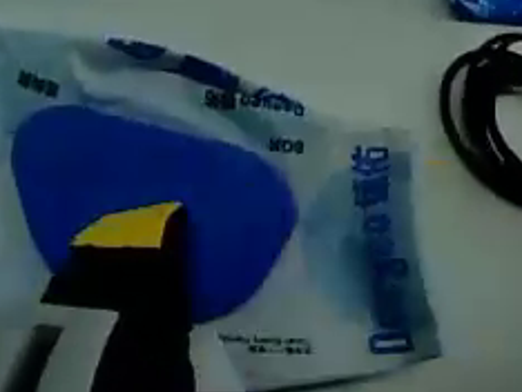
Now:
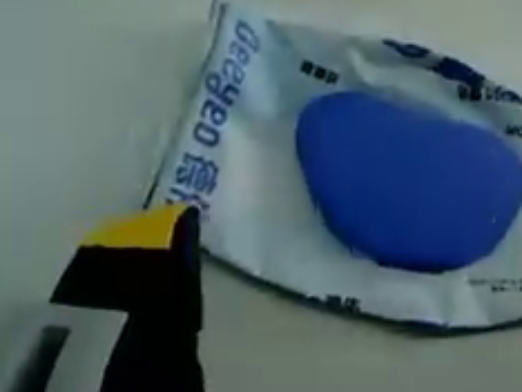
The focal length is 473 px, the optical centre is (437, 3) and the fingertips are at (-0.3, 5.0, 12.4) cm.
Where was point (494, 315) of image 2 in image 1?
[252, 382]
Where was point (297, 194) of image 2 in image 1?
[14, 228]
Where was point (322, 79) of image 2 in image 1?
[41, 91]
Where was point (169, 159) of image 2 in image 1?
out of view
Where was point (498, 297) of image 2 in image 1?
[258, 359]
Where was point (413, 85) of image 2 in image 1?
[148, 93]
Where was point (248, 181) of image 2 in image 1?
out of view
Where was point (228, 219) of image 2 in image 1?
out of view
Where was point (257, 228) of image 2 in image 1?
out of view
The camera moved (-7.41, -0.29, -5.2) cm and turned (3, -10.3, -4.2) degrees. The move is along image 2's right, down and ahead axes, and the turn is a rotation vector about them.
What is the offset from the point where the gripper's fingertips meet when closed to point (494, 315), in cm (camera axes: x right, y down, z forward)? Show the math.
Match in image 1: (252, 382)
Lens distortion: too large to triangulate
Depth ≈ 16.7 cm
Right of the camera ≈ 2.4 cm
Down from the camera ≈ 13.2 cm
From the fingertips = (right, down, depth) - fingertips = (2.4, 13.2, 16.7) - (-0.3, 5.0, 12.4) = (2.7, 8.2, 4.3) cm
If I closed now, would that point be between the fingertips? no
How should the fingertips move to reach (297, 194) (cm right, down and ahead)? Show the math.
Match in image 1: (14, 228)
Lens distortion: too large to triangulate
Depth ≈ 16.7 cm
Right of the camera ≈ -5.4 cm
Down from the camera ≈ 7.4 cm
From the fingertips = (right, down, depth) - fingertips = (-5.4, 7.4, 16.7) - (-0.3, 5.0, 12.4) = (-5.1, 2.4, 4.3) cm
If I closed now, would that point be between the fingertips? no
